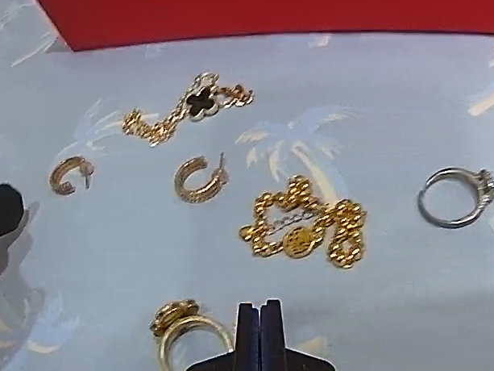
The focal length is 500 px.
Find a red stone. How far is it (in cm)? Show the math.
Pixel: (188, 331)
Opposite edges: (156, 353), (210, 317)
Size in pixels = √((210 - 156)² + (353 - 317)²) = 65 px
Actual size ≈ 1.9 cm
Depth = focal length · actual size / size in pixels = 500 · 1.9 / 65 = 14.6 cm
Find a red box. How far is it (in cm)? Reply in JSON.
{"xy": [299, 2], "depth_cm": 20.3}
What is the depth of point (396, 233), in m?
0.14
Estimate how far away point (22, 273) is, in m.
0.17
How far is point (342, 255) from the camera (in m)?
0.14
